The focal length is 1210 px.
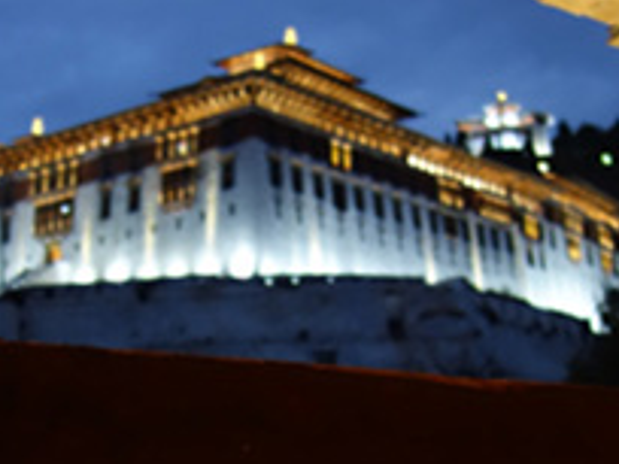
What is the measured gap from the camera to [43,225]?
43160mm

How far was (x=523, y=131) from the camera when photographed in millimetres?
68458

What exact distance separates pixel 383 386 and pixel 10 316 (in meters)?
40.6

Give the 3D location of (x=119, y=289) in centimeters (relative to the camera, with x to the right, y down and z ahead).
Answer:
(-637, 195, 4012)

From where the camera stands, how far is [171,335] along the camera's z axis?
3857cm

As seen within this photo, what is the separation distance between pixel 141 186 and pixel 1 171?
6.65m

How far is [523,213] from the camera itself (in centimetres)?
4779

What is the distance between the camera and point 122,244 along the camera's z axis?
135 feet

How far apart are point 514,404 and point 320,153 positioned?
4029 cm

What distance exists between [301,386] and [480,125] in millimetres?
69137

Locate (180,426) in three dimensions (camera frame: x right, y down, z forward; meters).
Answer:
(-0.16, 0.24, 1.50)

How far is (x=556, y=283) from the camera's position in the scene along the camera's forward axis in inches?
1894

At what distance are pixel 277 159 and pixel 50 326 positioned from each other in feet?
31.2

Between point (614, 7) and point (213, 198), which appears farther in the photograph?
point (213, 198)

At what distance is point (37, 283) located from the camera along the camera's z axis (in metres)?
42.0

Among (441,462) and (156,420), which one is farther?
(441,462)

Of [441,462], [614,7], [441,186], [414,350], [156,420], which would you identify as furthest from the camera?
[441,186]

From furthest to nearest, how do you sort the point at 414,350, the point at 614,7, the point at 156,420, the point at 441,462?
1. the point at 414,350
2. the point at 614,7
3. the point at 441,462
4. the point at 156,420

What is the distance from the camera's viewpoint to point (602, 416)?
1.98 m

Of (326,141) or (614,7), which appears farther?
(326,141)

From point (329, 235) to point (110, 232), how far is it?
756 cm

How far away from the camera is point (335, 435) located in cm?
163

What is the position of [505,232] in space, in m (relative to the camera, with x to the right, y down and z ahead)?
(7.47, 0.04, 46.68)
